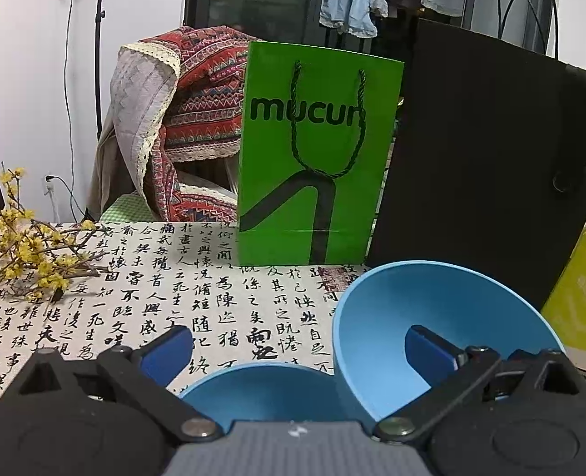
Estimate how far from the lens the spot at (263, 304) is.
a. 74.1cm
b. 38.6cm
b. 38.6cm
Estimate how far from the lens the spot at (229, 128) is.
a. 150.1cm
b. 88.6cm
b. 88.6cm
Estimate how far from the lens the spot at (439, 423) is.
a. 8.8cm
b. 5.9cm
b. 5.9cm
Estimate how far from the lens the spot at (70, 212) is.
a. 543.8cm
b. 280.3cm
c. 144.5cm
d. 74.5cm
c. 144.5cm
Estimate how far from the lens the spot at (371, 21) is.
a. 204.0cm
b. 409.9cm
a. 204.0cm
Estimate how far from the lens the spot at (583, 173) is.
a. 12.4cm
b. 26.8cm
b. 26.8cm
